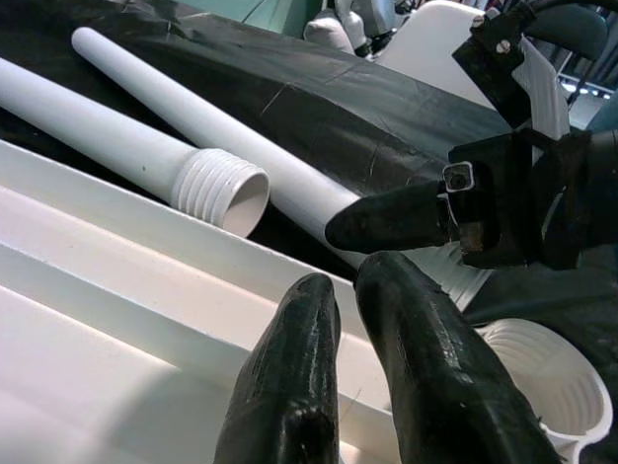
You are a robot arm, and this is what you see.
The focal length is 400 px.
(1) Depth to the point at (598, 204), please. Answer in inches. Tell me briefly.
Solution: The point at (598, 204) lies at roughly 5.6 in from the camera.
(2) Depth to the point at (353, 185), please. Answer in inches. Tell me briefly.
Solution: The point at (353, 185) lies at roughly 11.5 in from the camera.
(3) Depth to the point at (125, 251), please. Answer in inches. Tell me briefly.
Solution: The point at (125, 251) lies at roughly 8.0 in from the camera.
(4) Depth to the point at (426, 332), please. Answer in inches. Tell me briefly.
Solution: The point at (426, 332) lies at roughly 2.6 in from the camera.
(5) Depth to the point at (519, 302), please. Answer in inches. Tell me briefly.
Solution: The point at (519, 302) lies at roughly 9.5 in from the camera.
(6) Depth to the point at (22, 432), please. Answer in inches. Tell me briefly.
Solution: The point at (22, 432) lies at roughly 5.1 in from the camera.
